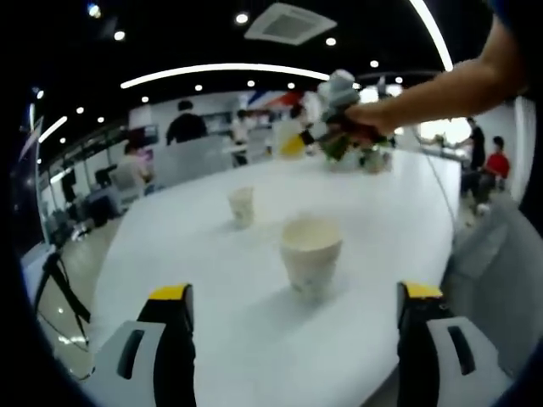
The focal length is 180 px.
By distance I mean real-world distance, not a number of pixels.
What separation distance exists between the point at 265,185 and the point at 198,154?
620mm

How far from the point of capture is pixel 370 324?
6.95 inches

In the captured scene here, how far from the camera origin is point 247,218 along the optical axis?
426 mm

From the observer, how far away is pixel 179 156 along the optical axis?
0.95 meters

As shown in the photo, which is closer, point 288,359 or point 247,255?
point 288,359

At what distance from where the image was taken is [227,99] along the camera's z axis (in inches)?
173.91

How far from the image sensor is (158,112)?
3.29m

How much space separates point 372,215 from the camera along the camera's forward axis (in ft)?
1.42

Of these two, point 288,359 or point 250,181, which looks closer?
point 288,359

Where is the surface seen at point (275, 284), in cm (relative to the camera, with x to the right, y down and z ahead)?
(-2.3, 11.8, 26.3)

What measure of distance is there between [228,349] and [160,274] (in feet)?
0.74

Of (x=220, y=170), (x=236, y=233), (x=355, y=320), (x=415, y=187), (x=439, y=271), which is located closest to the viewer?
(x=355, y=320)

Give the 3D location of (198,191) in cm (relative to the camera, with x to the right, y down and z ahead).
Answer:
(-43.9, -8.1, 77.9)

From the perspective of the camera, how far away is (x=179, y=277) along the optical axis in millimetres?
274

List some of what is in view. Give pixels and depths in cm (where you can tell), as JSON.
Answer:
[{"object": "white table", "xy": [212, 280], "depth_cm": 27.3}, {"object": "potted plant", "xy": [361, 153], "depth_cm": 83.1}, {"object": "tripod", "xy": [67, 290]}, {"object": "pale cup", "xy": [288, 140]}]

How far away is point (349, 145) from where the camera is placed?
79.0 centimetres

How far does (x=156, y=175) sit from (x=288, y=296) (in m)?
1.10

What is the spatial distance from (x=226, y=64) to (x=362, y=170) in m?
3.74
